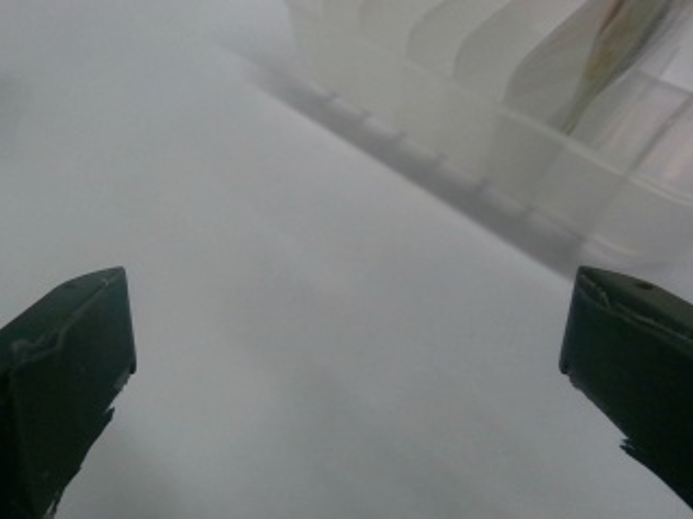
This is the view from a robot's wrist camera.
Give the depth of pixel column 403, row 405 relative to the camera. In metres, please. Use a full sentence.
From the lens, pixel column 403, row 405 is about 0.178 metres away.
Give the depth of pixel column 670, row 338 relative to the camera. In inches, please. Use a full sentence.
The z-distance from the camera to pixel column 670, row 338 is 2.8 inches.
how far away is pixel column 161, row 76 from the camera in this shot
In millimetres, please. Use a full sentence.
Relative to the camera, pixel column 161, row 76 sits at a depth of 283 millimetres.
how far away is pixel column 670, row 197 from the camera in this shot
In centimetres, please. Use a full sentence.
From the lens, pixel column 670, row 197 is about 16.3 centimetres away.
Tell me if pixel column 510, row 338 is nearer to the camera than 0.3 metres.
Yep
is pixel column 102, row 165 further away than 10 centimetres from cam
Yep
